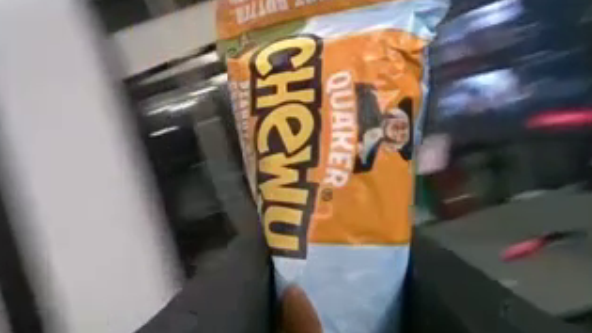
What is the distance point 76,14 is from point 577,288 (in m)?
3.02

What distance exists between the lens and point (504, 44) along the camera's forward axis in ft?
3.30

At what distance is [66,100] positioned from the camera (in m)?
3.11

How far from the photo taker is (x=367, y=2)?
8.2cm

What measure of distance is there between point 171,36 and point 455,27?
256.7 centimetres

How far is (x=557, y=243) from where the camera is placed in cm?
109.4

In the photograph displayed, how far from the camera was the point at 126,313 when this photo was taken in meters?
3.21

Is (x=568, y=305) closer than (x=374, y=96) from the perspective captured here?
No

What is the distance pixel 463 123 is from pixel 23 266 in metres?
0.90

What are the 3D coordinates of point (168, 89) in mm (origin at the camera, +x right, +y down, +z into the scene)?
(-737, -443, 3471)

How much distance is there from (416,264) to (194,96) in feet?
11.39

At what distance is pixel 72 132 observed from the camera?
3.11m

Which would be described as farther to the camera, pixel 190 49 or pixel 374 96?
pixel 190 49

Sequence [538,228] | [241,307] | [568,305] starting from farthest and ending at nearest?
[538,228]
[568,305]
[241,307]

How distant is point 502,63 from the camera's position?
3.347 feet

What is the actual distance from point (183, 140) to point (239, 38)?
3491mm

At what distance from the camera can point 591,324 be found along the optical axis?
82.6 cm

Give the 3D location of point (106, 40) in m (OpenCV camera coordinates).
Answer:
(-1.082, -0.716, 3.399)

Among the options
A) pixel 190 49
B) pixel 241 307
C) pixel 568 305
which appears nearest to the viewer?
pixel 241 307

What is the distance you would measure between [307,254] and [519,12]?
97.0 centimetres

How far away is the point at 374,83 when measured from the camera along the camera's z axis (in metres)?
0.08

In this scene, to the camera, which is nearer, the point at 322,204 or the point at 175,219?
the point at 322,204

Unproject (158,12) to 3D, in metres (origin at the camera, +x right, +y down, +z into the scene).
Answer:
(-0.777, -0.870, 3.385)
